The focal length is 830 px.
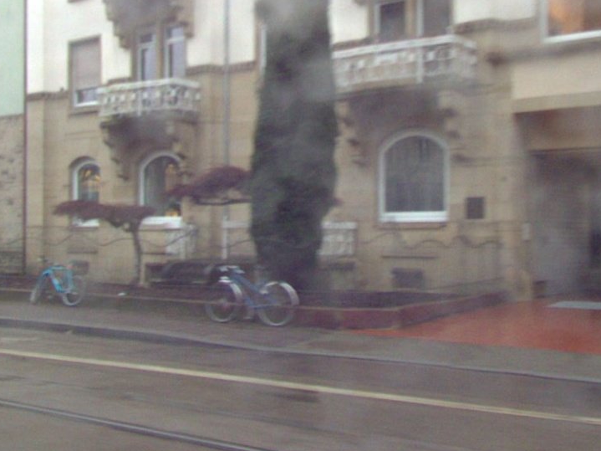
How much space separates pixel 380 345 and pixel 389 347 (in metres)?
0.20

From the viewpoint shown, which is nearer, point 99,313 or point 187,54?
point 99,313

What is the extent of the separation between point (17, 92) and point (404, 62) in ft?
46.5

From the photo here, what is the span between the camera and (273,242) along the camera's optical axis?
46.8 feet

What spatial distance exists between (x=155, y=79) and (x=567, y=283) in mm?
13445

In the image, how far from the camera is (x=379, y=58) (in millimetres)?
19508

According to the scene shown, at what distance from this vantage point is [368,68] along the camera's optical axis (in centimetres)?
1929

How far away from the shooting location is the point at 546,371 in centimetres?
1011

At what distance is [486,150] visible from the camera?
58.2 feet

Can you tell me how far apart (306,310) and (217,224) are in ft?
29.2

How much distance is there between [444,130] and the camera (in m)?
18.2

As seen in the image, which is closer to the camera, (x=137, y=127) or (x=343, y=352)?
(x=343, y=352)

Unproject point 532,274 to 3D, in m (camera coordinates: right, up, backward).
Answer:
(5.00, -1.04, -18.26)

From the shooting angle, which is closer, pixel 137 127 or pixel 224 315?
pixel 224 315

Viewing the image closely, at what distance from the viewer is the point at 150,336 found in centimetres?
1296

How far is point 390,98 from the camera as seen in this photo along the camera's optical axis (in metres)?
17.9

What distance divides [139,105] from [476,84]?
10252 mm

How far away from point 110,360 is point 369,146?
10.0 meters

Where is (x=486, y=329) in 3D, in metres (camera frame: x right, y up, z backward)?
(3.86, -2.10, -17.58)

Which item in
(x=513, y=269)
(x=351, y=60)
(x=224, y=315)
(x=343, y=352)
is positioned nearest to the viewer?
(x=343, y=352)

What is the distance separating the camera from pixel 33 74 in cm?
2636

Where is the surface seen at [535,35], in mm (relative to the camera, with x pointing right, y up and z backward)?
(4907, 3867, -17656)

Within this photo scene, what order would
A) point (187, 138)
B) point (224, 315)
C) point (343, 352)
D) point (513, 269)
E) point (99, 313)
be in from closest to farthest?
point (343, 352) → point (224, 315) → point (99, 313) → point (513, 269) → point (187, 138)
